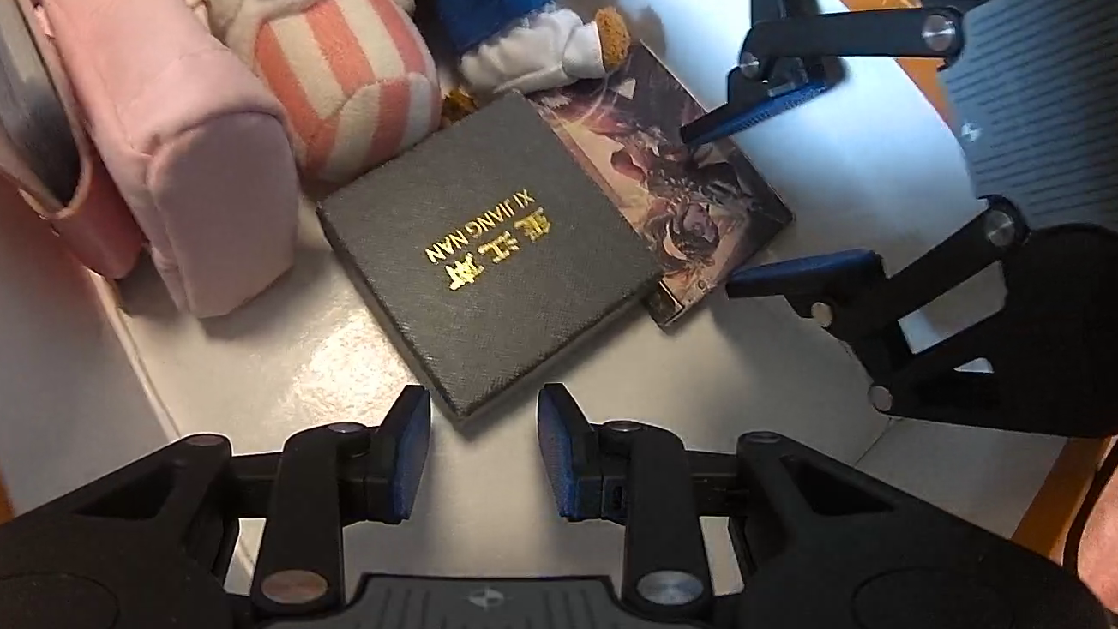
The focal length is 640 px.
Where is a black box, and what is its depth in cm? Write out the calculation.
Pixel: (483, 246)
Opposite edges: (418, 146), (559, 350)
Size in the image = √((559 − 418)² + (350 − 146)²) = 248 px
True size ≈ 7.3 cm
Depth = focal length × true size ÷ size in the image = 640 × 7.3 ÷ 248 = 18.8 cm
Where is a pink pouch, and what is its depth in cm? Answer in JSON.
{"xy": [189, 134], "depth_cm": 12.8}
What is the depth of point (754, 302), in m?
0.217
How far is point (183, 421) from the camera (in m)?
0.187
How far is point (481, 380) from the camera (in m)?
0.170
